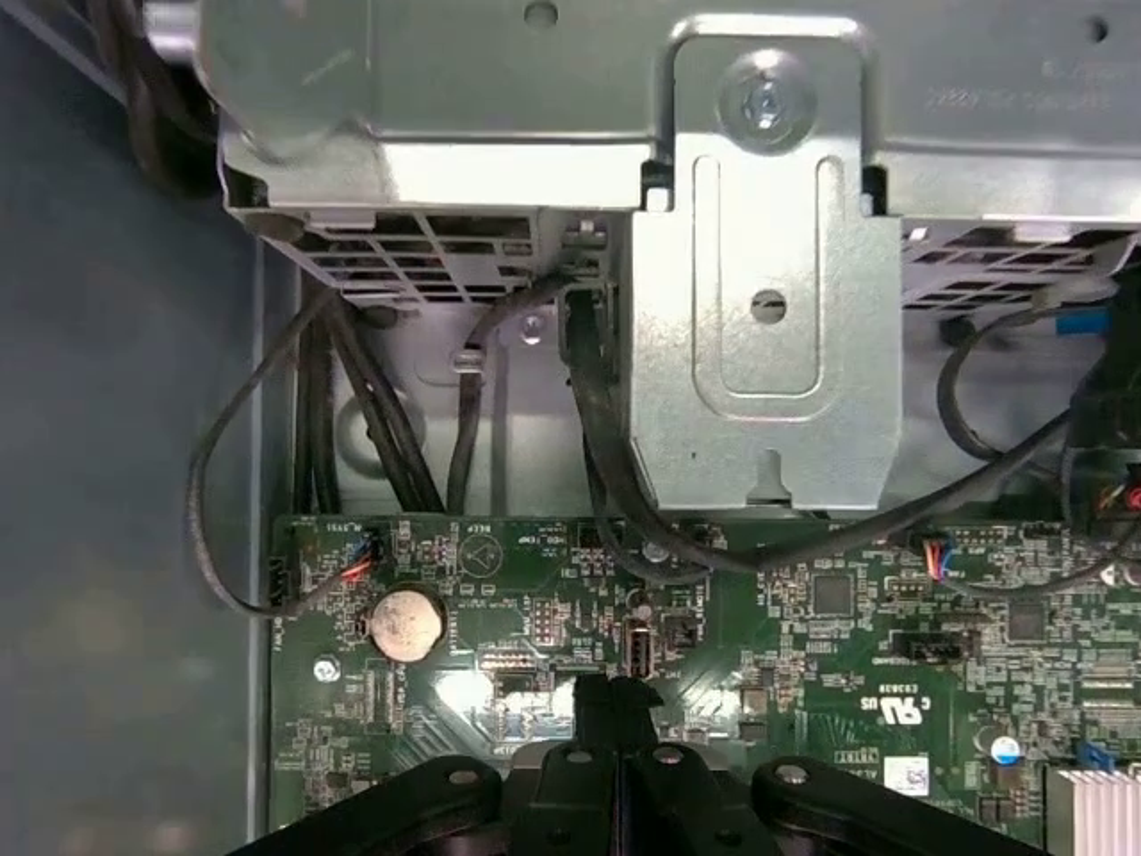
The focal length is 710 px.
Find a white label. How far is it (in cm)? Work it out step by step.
Location: (904, 774)
Opposite edges: (883, 776), (927, 776)
Size in pixels = 927 - 883 = 44 px
True size ≈ 1.3 cm
Distance from the camera = focal length * true size / size in pixels = 710 * 1.3 / 44 = 21.0 cm
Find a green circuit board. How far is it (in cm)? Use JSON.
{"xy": [842, 660], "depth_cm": 20.6}
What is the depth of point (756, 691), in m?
0.204
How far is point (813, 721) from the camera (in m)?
0.205
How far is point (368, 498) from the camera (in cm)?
22.1
